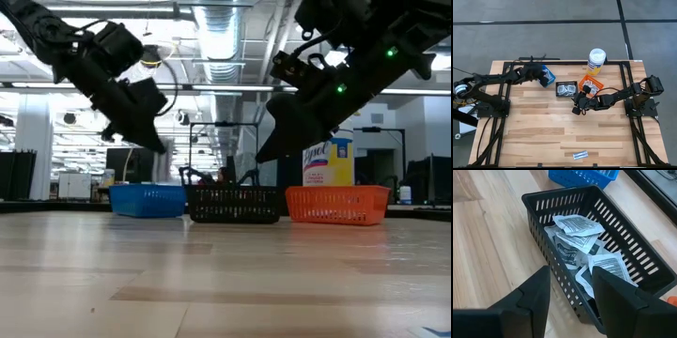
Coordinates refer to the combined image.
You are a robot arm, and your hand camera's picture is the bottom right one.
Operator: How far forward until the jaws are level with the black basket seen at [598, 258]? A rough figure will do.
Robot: Around 9 cm forward.
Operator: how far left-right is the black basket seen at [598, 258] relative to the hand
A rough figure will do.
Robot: I'd say 4 cm right.
